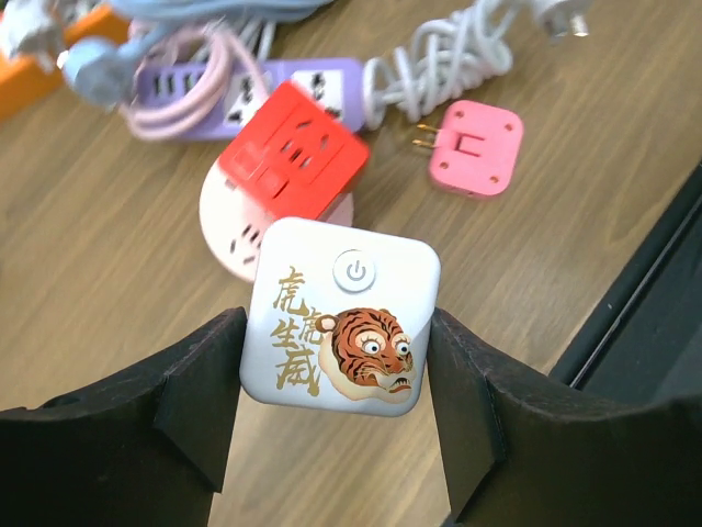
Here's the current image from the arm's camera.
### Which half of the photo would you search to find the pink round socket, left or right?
Left.

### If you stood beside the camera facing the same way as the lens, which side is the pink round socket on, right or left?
Left.

